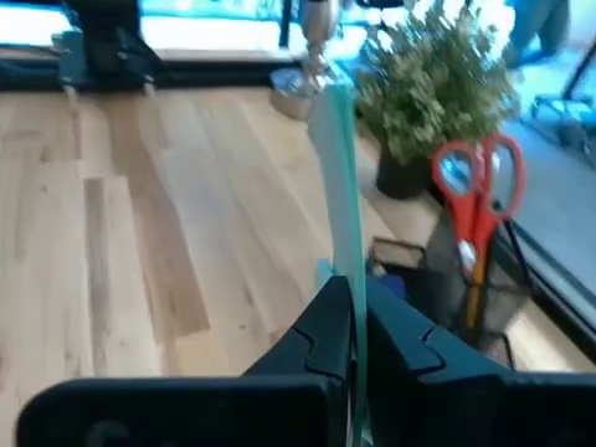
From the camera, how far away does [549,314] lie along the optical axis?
1.286ft

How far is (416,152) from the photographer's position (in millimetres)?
393

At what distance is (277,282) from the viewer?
1.238ft

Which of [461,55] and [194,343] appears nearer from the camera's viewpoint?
[194,343]

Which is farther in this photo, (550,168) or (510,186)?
(550,168)

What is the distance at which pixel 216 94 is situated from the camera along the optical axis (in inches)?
25.55

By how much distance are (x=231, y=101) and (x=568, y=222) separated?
2.016m

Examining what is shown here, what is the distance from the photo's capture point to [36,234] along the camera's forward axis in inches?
14.98

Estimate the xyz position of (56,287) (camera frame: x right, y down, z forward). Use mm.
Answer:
(-200, 53, 340)

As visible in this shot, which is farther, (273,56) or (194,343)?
(273,56)

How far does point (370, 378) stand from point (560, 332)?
0.392 metres

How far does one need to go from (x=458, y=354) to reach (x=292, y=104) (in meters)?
0.599

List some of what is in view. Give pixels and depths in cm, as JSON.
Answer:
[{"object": "organizer", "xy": [476, 304], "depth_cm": 31.8}]

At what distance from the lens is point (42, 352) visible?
0.297m

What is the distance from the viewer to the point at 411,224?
1.551 ft

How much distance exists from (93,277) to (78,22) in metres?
0.407

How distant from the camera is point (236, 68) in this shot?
69.9 cm

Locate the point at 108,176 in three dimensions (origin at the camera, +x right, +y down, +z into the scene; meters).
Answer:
(-0.211, -0.052, 0.457)
